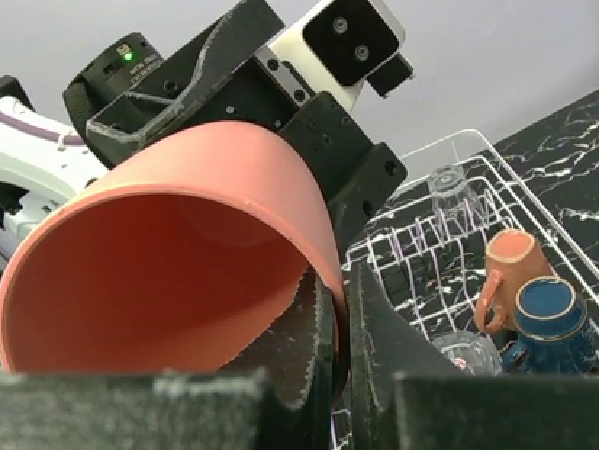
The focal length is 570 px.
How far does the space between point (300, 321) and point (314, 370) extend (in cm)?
2.2

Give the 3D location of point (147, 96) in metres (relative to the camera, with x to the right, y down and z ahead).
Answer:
(-0.064, -0.054, 0.243)

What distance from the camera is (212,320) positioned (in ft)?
0.610

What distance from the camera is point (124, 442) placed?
1.30 inches

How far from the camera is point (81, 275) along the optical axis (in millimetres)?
154

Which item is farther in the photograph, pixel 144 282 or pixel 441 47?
pixel 441 47

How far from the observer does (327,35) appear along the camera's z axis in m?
0.295

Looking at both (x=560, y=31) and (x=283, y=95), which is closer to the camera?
(x=283, y=95)

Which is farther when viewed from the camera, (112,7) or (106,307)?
(112,7)

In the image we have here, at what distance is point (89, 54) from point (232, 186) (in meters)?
0.710

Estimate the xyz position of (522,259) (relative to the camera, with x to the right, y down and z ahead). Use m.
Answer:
(0.205, 0.031, 0.507)

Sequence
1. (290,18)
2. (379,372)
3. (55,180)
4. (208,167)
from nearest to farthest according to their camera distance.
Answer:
(379,372), (208,167), (55,180), (290,18)

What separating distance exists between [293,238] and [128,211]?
74 mm

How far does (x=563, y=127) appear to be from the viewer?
82.0cm

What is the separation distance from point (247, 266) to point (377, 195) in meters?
0.093

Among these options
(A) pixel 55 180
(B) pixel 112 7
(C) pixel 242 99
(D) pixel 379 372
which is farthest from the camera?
(B) pixel 112 7

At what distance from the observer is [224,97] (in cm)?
26.5

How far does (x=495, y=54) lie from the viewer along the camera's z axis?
85.9 centimetres

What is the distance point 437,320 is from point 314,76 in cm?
41.8

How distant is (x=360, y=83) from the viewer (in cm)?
30.7

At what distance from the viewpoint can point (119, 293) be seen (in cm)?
16.9

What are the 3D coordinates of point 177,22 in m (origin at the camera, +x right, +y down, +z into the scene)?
(-0.159, -0.265, 0.746)

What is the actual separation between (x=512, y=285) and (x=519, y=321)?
0.159 feet
